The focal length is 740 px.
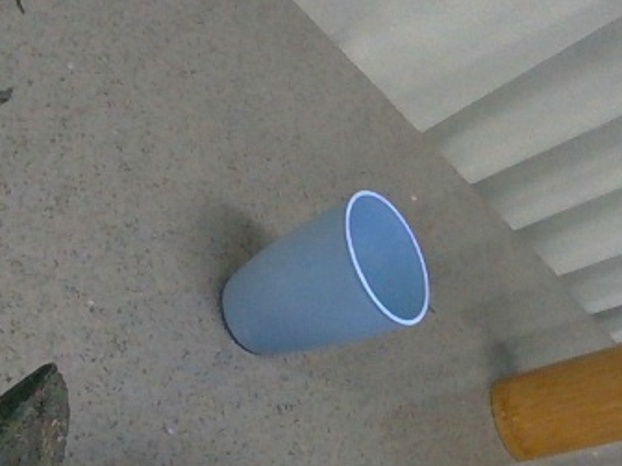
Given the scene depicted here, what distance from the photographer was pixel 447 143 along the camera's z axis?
808 millimetres

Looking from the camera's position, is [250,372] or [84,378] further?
[250,372]

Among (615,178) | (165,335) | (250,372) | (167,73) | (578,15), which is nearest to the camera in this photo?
(165,335)

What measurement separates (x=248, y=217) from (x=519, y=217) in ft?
1.64

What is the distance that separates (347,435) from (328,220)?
0.16m

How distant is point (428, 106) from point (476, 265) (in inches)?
6.75

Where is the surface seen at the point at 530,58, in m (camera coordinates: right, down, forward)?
(0.209, -0.167, 0.713)

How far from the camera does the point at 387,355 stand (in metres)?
0.56

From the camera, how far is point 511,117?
0.78 m

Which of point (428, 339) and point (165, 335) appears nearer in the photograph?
point (165, 335)

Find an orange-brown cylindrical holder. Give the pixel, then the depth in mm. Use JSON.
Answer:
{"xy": [578, 400], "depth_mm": 627}

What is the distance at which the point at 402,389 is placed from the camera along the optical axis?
56.0 cm

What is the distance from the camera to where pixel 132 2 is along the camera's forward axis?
0.48 m

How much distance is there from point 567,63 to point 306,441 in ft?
1.55

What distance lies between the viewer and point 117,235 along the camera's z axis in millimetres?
388

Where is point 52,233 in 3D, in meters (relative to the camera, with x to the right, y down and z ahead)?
(-0.125, 0.001, 0.354)

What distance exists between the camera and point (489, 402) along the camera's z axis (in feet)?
2.20

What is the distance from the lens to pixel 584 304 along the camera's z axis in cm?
100.6
